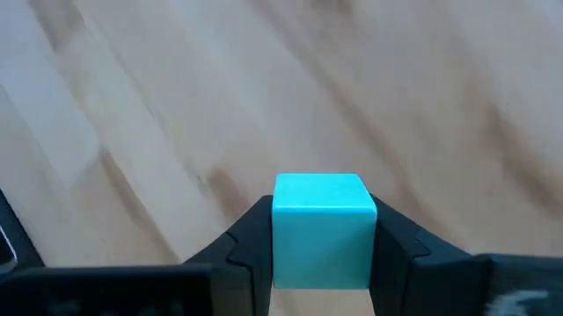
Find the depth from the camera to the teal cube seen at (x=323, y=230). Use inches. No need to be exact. I'd estimate 3 inches.
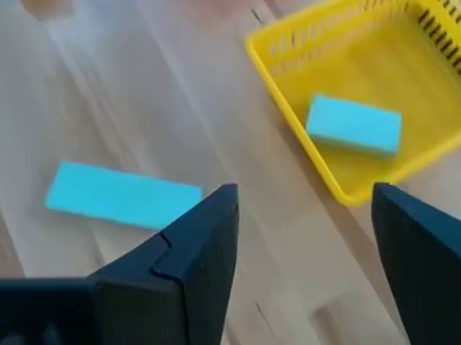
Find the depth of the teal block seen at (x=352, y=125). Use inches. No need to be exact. I'd estimate 10 inches.
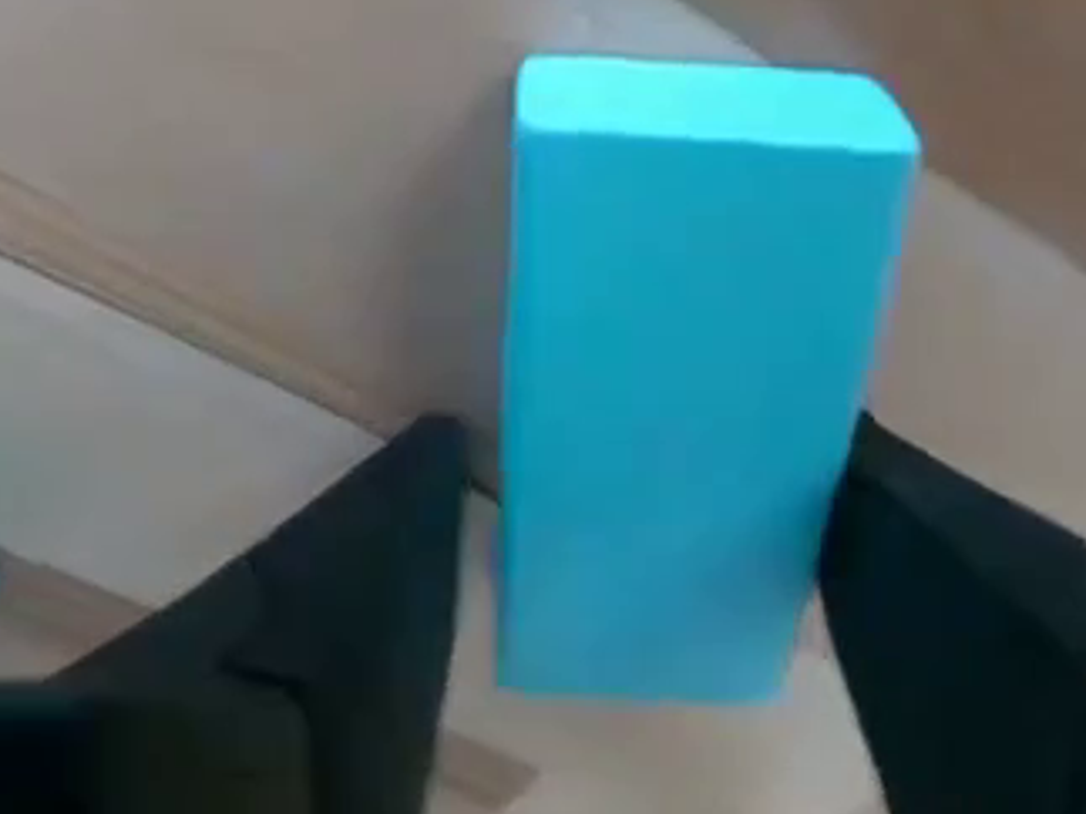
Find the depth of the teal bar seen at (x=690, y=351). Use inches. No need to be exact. I'd estimate 3 inches.
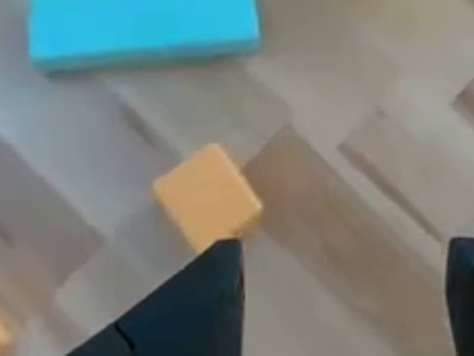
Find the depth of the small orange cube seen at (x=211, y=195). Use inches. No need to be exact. I'd estimate 9 inches.
